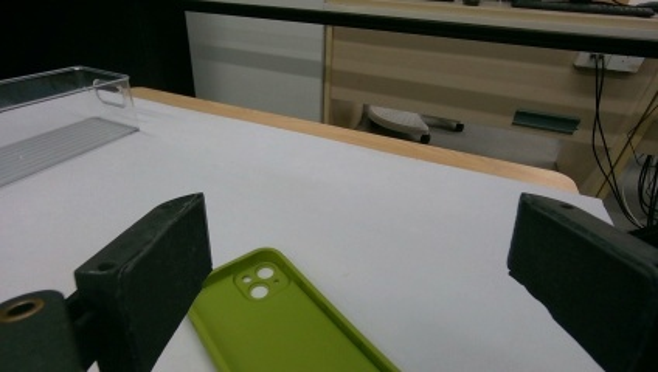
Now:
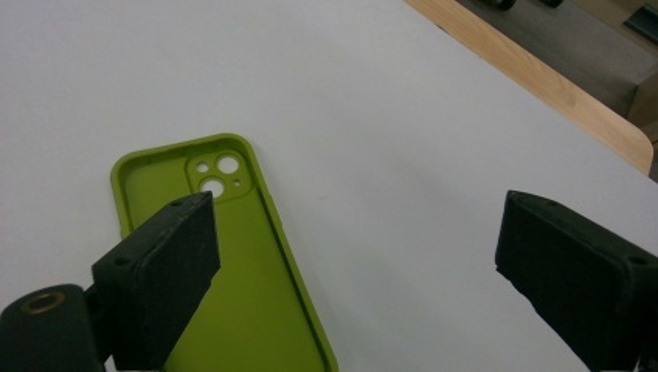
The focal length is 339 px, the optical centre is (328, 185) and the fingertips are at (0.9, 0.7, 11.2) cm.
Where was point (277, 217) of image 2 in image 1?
[318, 294]
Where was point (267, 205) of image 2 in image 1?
[307, 286]
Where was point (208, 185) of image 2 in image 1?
[255, 290]
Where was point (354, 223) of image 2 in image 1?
[380, 285]
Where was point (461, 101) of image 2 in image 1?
[419, 187]
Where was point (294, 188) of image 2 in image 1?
[321, 274]
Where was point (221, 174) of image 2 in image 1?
[262, 280]
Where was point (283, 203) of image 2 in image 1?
[319, 284]
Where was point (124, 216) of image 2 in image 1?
[202, 324]
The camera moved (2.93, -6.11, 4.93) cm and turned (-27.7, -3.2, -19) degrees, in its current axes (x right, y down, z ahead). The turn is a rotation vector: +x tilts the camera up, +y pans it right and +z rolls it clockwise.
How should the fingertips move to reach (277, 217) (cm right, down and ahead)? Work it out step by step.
In image 1: (318, 294)
Lens distortion: small
Corrected for the turn = (318, 294) rotated by (27.7, 3.2, 19) degrees = (330, 123)
Shift in y = 123 - 217 = -94 px
Pixels from centre = 123 - 185 = -62 px
Depth = (focal length · move down - pixels from centre · move ahead) / shift = (339 · (-6.11) - (-62) · 4.93) / (-94) = (-2071.29 - (-305.66)) / (-94) = -1765.63 / (-94) = 18.8 cm
Right of the camera = (x - centre x) · depth / focal length = (277 - 328) · 18.8 / 339 = -2.8 cm
Down from the camera = (y - centre y) · depth / focal length = (217 - 185) · 18.8 / 339 = 1.8 cm
Offset = (right, down, depth) - fingertips = (-2.8, 1.8, 18.8) - (0.9, 0.7, 11.2) = (-3.7, 1.1, 7.6) cm
If I closed now, would that point be between the fingertips? no
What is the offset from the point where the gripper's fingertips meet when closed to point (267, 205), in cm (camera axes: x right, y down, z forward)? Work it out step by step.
In image 1: (307, 286)
Lens distortion: small
Corrected for the turn = (307, 286) rotated by (27.7, 3.2, 19) degrees = (322, 112)
Shift in y = 112 - 205 = -93 px
Pixels from centre = 112 - 185 = -73 px
Depth = (focal length · move down - pixels from centre · move ahead) / shift = (339 · (-6.11) - (-73) · 4.93) / (-93) = (-2071.29 - (-359.89)) / (-93) = -1711.4 / (-93) = 18.4 cm
Right of the camera = (x - centre x) · depth / focal length = (267 - 328) · 18.4 / 339 = -3.3 cm
Down from the camera = (y - centre y) · depth / focal length = (205 - 185) · 18.4 / 339 = 1.1 cm
Offset = (right, down, depth) - fingertips = (-3.3, 1.1, 18.4) - (0.9, 0.7, 11.2) = (-4.2, 0.4, 7.2) cm
If I closed now, would that point be between the fingertips? no
